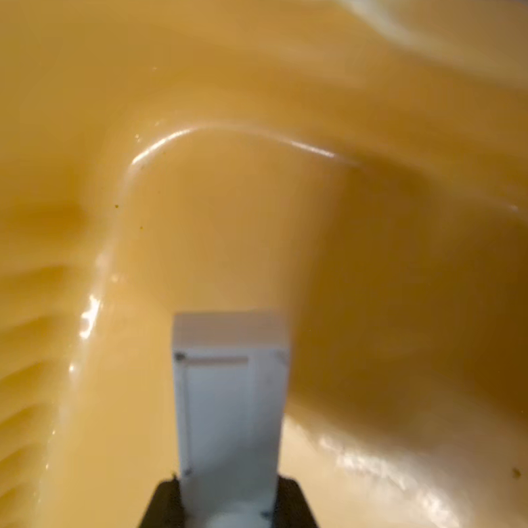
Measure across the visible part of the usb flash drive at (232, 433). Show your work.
True size ~ 1.7 cm
Edges: (177, 433), (280, 433)
Size in pixels = 280 - 177 = 103 px
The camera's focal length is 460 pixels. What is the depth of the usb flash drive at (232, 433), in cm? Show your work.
Depth = focal length * true size / size in pixels = 460 * 1.7 / 103 = 7.6 cm
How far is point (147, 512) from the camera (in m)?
0.083
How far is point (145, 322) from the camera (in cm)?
12.4
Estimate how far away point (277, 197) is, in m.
0.106
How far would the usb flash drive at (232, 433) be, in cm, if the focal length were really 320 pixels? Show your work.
Depth = focal length * true size / size in pixels = 320 * 1.7 / 103 = 5.3 cm
